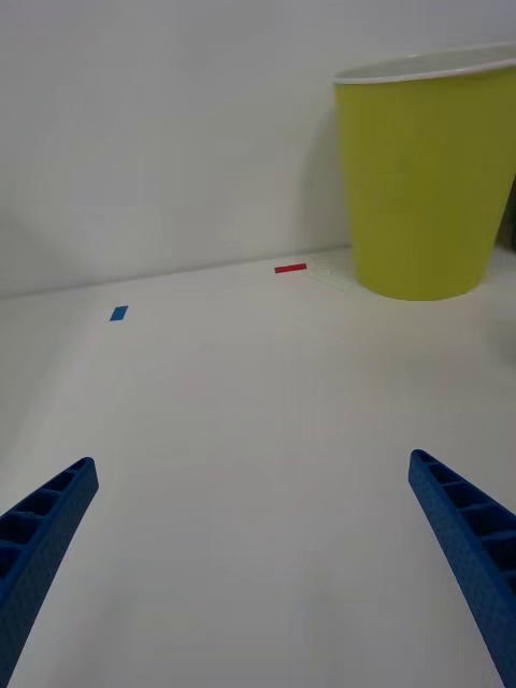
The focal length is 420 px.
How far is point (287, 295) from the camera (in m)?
0.54
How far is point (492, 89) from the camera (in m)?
0.34
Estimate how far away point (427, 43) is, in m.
0.49
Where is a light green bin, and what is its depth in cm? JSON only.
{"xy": [426, 176], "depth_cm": 39.6}
